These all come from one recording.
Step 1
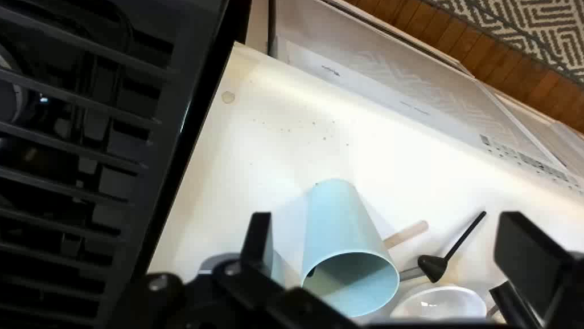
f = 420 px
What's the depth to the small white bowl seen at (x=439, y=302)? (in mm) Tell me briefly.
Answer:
Somewhere near 578 mm.
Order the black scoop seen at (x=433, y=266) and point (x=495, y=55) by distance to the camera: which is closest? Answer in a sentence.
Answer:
It looks like the black scoop seen at (x=433, y=266) is nearer.
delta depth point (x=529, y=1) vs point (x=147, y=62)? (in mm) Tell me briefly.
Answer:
917 mm.
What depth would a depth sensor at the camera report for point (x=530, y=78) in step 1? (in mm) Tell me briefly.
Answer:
Estimated at 1414 mm.
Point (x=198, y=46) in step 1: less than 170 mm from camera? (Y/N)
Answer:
N
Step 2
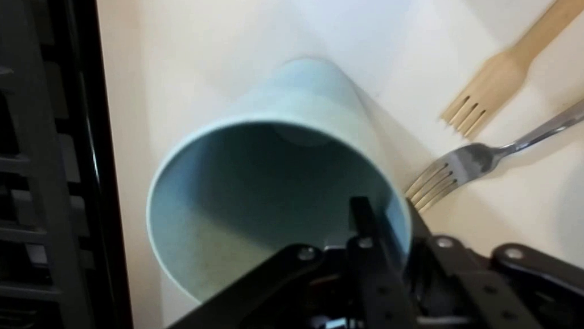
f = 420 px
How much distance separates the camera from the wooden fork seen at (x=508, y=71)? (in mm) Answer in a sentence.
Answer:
I'd say 238 mm.
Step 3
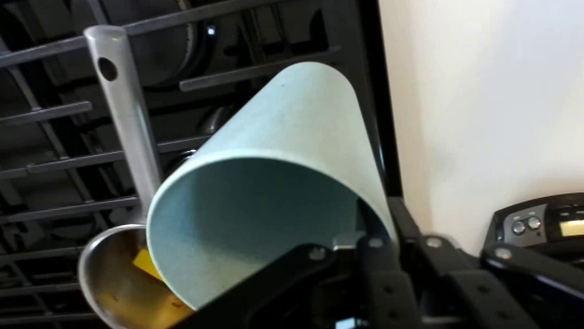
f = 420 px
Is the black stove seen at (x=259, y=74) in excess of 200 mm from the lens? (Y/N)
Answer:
Y
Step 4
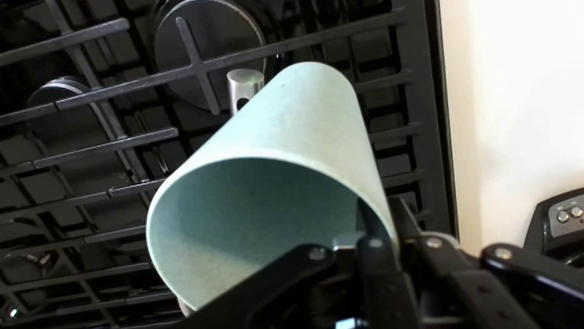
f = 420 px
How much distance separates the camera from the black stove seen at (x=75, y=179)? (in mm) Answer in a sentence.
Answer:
I'd say 486 mm.
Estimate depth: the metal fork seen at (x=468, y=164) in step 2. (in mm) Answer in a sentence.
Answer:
The camera is 264 mm from the metal fork seen at (x=468, y=164) in step 2.
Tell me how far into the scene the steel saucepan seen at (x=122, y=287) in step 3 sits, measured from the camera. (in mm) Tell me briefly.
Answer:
Close to 410 mm.
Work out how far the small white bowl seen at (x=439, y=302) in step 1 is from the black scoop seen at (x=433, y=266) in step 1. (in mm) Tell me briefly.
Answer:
Straight line: 94 mm.
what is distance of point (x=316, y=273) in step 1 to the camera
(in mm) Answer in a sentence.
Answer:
It's 410 mm away.
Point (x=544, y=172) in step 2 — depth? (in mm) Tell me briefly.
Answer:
About 266 mm from the camera.
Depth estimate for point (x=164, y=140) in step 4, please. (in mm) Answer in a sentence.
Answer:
That's 445 mm.
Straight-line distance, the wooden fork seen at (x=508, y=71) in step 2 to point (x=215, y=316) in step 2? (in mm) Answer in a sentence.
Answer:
It's about 220 mm.
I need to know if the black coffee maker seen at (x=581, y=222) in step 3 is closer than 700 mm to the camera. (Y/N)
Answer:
Y
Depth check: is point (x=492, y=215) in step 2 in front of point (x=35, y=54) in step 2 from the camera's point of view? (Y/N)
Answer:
N
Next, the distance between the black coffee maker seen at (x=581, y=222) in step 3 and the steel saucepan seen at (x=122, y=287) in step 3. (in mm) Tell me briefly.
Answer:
Best guess: 436 mm.
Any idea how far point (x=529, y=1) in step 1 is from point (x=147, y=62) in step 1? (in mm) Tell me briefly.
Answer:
Somewhere around 1310 mm.
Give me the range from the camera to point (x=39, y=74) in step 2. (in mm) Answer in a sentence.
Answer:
I'd say 226 mm.
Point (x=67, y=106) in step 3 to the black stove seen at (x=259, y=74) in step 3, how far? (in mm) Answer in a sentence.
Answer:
I'd say 184 mm.
